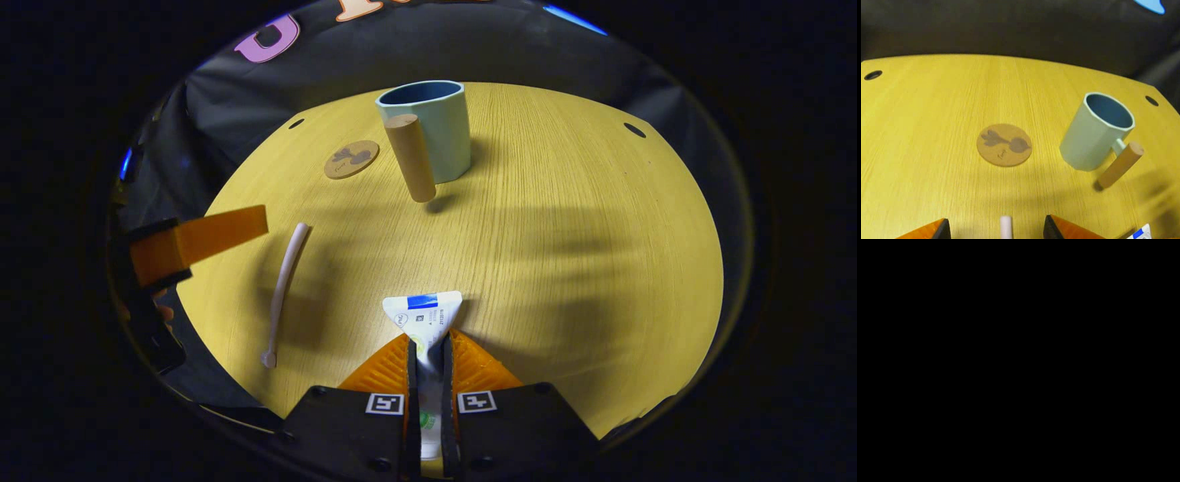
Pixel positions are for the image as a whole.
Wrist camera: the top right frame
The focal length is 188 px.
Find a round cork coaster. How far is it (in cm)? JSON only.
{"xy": [1004, 144], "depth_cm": 27.3}
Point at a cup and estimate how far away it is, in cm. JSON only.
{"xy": [1096, 131], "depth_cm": 20.3}
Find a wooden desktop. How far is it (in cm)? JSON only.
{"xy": [885, 152], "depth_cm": 24.4}
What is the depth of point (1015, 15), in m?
0.38
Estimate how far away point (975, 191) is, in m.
0.22
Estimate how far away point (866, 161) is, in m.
0.23
